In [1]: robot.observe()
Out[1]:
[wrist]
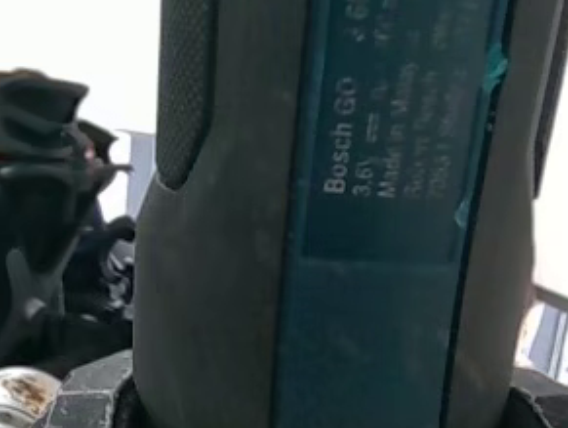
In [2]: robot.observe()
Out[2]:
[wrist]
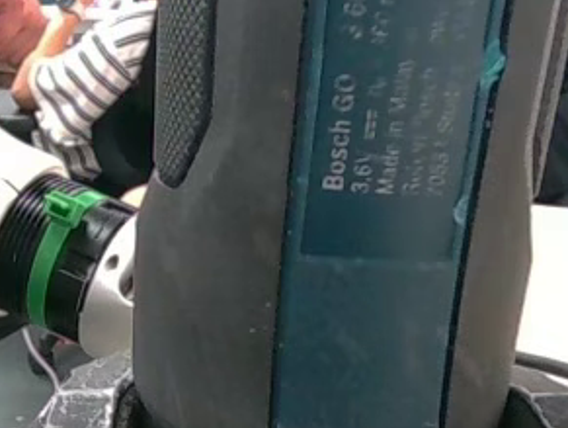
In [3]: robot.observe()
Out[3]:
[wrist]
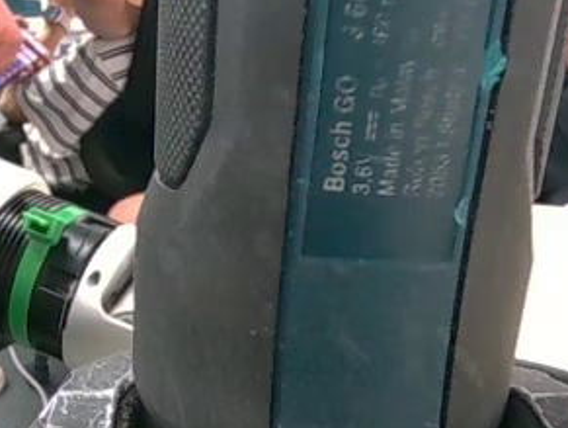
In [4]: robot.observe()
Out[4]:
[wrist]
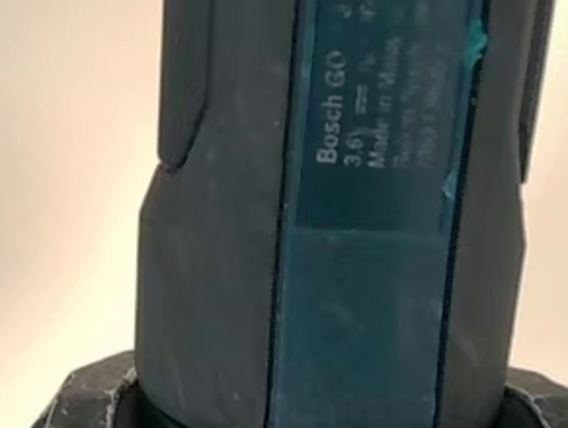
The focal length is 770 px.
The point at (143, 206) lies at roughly 7.3 cm from the camera.
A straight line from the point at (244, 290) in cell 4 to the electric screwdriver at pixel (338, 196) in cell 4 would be 1.1 cm long.
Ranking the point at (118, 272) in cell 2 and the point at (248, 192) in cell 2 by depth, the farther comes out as the point at (118, 272) in cell 2.
